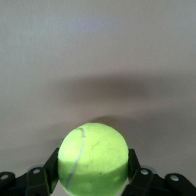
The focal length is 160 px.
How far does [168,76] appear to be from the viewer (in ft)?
0.560

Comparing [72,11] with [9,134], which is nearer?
[72,11]

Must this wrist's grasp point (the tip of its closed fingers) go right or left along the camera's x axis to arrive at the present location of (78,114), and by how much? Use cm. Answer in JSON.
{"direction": "left", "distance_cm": 1.9}

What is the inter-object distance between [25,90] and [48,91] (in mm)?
22

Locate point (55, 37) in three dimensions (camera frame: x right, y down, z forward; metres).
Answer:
(-0.041, -0.059, 0.156)

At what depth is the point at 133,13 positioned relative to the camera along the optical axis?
6.07 inches

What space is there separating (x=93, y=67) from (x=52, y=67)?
0.042 metres

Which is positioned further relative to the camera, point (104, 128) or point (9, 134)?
point (9, 134)

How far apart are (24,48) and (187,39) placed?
16.7cm

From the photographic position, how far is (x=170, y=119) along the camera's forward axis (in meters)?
0.183

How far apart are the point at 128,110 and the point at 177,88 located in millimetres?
62

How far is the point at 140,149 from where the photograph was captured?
189mm

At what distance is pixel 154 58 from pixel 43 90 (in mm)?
121

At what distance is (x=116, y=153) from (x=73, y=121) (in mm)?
68

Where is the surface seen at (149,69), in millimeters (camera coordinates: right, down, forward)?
(56, -31, 168)

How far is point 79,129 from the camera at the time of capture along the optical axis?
0.138 m

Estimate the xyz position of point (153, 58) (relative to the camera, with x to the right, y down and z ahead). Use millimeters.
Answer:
(59, -42, 166)

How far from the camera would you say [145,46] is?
0.532ft

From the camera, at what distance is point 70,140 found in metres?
0.133

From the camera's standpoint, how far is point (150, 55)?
0.164m

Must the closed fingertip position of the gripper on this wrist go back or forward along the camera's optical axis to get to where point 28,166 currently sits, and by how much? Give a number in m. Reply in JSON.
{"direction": "forward", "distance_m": 0.022}

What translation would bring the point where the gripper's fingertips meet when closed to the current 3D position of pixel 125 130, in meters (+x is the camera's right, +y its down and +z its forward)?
(0.035, -0.022, 0.019)

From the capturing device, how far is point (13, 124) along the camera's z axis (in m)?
0.173

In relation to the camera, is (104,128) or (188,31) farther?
(188,31)

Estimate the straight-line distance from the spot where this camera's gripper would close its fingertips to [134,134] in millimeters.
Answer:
53
